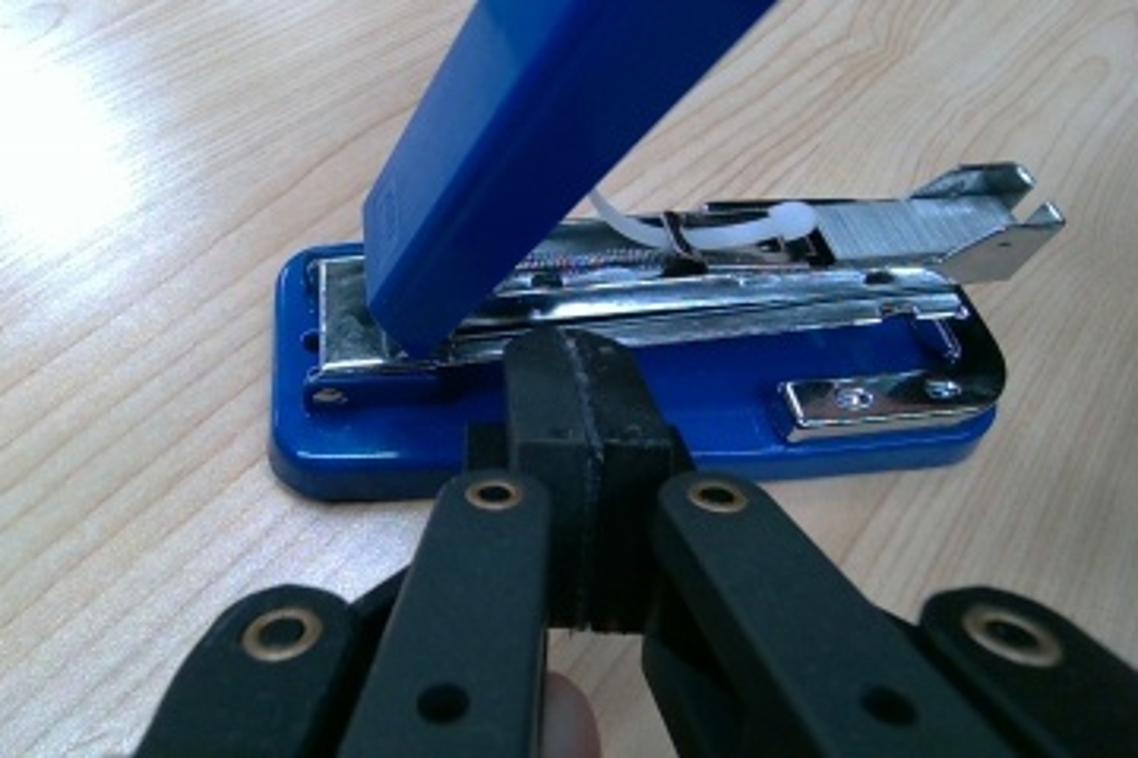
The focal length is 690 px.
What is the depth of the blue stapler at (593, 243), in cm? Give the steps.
Actual size ~ 13.2 cm
Opposite edges: (300, 255), (1062, 226)
Size in pixels = sqrt((1062 - 300)**2 + (255 - 226)**2) = 763 px
Distance = focal length * actual size / size in pixels = 690 * 13.2 / 763 = 11.9 cm
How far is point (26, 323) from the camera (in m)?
0.13
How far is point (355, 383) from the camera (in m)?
0.11
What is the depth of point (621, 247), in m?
0.11
